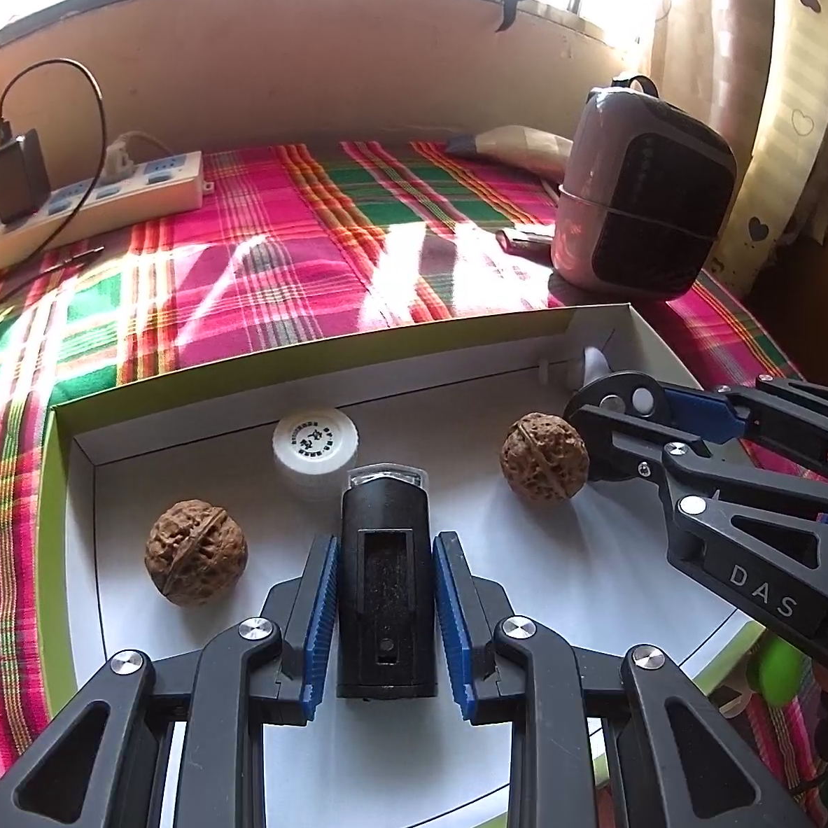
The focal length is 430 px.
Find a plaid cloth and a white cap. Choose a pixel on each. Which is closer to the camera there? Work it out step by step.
Plaid cloth: pixel (305, 242), depth: about 23.2 cm
White cap: pixel (316, 441), depth: about 13.0 cm
Compare the depths: 13.0 < 23.2
Closer: white cap
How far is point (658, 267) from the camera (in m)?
0.211
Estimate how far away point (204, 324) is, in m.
0.182
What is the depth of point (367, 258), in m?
0.229
